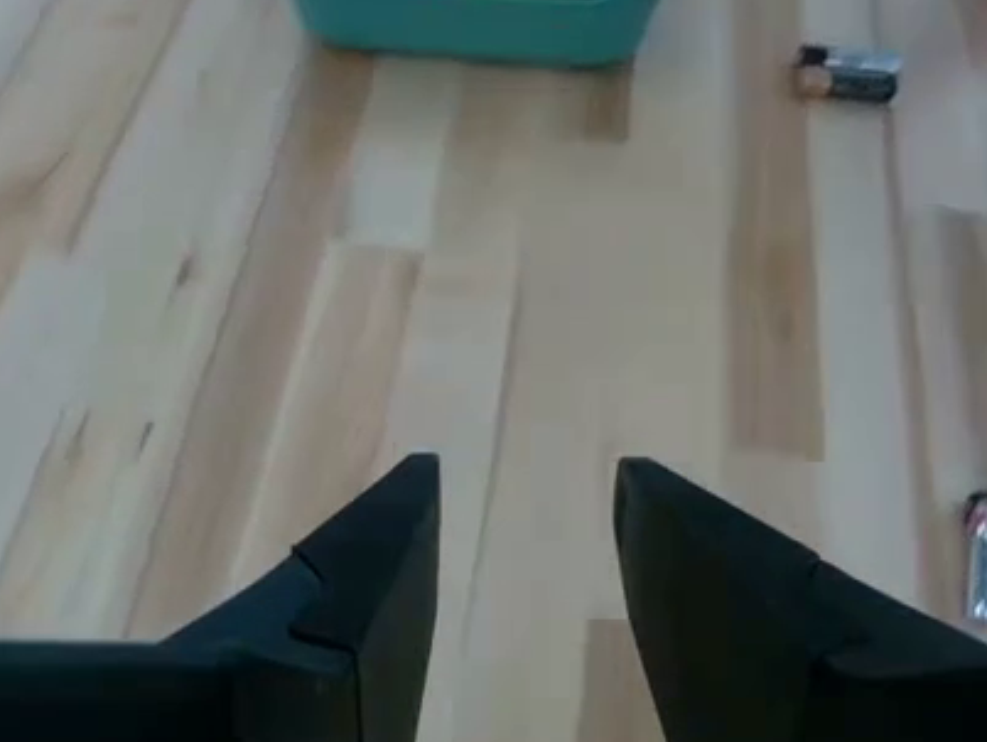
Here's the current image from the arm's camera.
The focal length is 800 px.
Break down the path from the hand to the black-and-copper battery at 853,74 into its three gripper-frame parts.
Getting the fingertips onto the black-and-copper battery at 853,74 requires moving 19.1 centimeters right, 5.6 centimeters up and 33.6 centimeters forward.
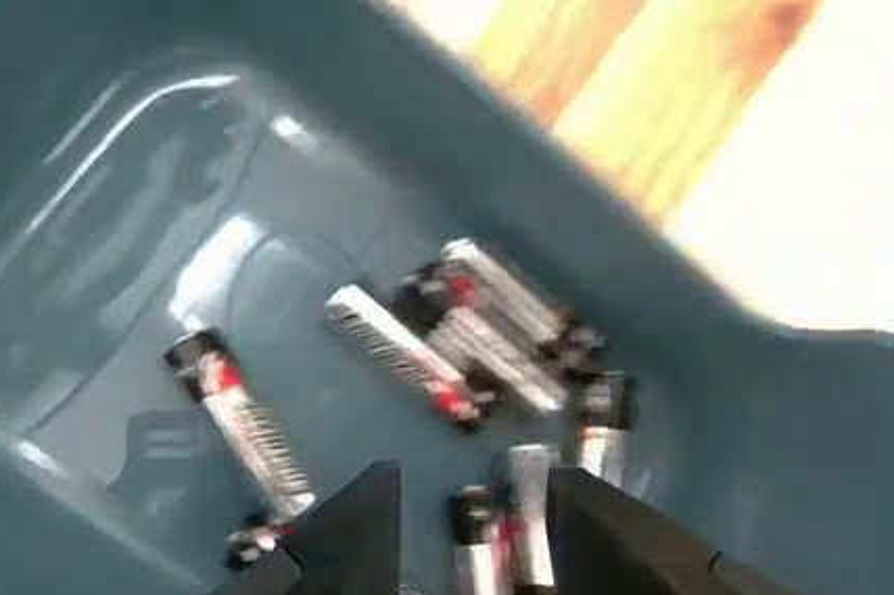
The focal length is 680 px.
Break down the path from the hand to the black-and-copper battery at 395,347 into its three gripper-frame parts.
Getting the fingertips onto the black-and-copper battery at 395,347 requires moving 1.5 centimeters left, 0.6 centimeters up and 6.6 centimeters forward.
